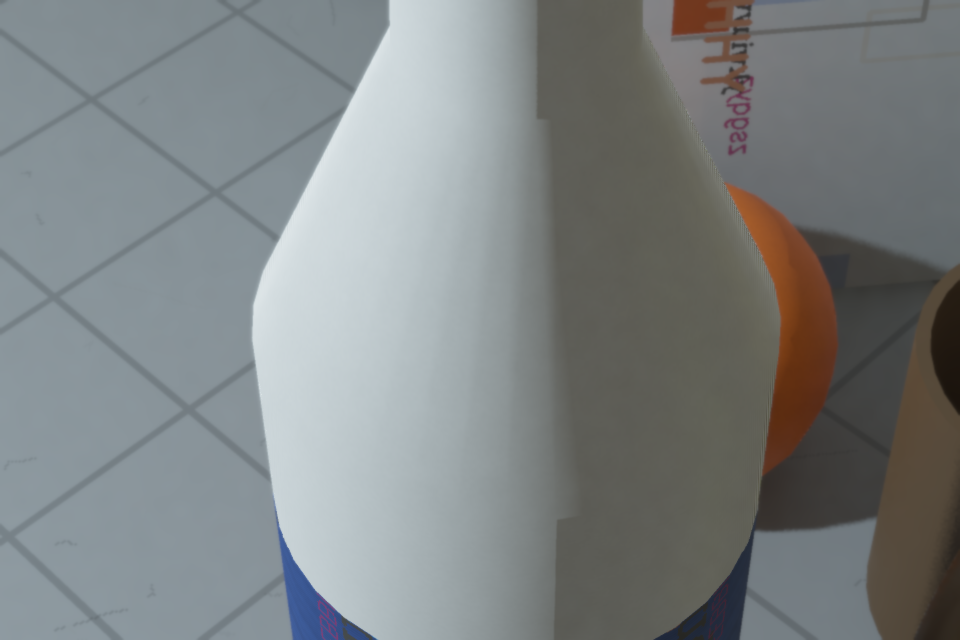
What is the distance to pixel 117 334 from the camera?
1.814ft

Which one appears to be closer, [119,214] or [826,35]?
[826,35]

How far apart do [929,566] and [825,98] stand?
0.123m

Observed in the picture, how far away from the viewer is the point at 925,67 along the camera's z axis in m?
0.505

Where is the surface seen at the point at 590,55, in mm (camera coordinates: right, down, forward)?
(13, -32, 251)

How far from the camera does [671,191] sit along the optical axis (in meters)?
0.269

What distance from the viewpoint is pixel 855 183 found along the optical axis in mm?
532

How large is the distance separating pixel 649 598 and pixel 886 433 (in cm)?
24.2

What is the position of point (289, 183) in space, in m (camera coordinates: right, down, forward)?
(-0.054, -0.038, 0.591)

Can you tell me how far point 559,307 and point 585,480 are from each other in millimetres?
25

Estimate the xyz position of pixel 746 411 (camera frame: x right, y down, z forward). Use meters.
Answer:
(0.036, 0.013, 0.287)

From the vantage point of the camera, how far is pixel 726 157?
1.708ft

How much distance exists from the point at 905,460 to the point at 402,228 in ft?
0.697

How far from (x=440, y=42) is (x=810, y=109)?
0.906ft

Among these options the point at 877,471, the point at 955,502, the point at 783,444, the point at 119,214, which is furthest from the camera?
the point at 119,214

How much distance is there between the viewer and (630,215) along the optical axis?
26.4 centimetres

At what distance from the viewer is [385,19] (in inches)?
25.21

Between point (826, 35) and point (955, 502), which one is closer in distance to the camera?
point (955, 502)

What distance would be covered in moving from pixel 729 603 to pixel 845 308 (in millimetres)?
246

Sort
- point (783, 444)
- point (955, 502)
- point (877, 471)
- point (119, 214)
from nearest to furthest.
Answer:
1. point (955, 502)
2. point (783, 444)
3. point (877, 471)
4. point (119, 214)

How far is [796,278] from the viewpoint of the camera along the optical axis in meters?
0.475

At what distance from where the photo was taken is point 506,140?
0.255 meters

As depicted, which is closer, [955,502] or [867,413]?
[955,502]
